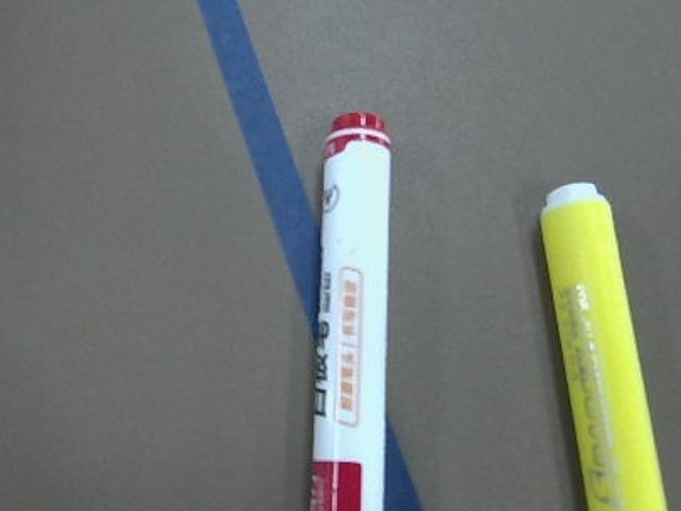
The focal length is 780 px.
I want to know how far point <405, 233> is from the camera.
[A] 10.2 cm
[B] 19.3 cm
B
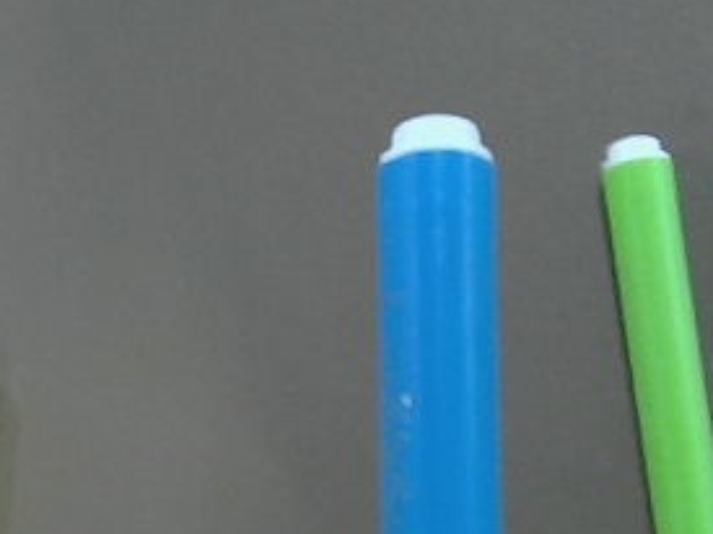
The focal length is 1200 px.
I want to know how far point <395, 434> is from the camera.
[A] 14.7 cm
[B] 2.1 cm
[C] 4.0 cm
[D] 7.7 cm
A
